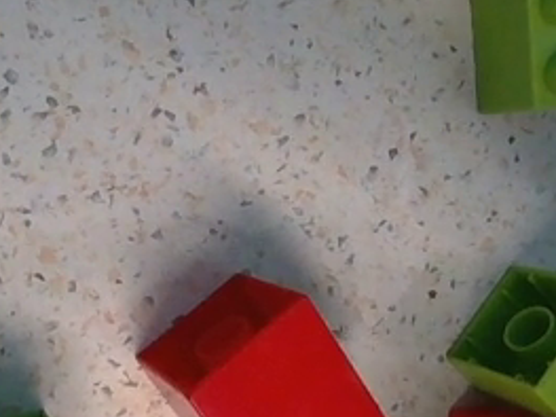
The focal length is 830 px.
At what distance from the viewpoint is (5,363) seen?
168mm

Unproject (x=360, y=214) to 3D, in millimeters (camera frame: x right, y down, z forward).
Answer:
(19, 2, 207)

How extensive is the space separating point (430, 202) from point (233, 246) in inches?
2.17

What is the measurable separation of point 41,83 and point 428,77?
9.7 centimetres

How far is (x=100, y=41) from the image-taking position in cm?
17.4

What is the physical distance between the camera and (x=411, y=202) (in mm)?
214

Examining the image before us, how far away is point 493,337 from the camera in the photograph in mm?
222

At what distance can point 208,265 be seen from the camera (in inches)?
7.45

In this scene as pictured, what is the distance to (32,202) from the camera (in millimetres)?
169

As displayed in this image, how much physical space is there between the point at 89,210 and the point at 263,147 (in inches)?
1.72

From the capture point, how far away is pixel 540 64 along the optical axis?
0.205 meters

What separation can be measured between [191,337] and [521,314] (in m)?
0.085

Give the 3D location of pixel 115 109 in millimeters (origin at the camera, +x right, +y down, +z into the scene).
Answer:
(-35, -22, 176)

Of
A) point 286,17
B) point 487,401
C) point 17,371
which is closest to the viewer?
point 17,371

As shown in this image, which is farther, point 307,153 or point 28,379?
point 307,153

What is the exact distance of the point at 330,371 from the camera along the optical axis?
0.555 feet

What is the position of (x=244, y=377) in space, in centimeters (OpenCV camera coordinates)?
(-0.7, 3.3, 16.0)

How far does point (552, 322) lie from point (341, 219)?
55mm

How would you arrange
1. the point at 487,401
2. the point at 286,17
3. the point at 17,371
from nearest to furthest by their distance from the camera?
the point at 17,371 → the point at 286,17 → the point at 487,401

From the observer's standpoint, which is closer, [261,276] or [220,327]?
[220,327]

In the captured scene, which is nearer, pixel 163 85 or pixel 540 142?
pixel 163 85

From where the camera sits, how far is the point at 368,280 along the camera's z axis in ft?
0.689

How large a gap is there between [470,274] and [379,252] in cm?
2.9
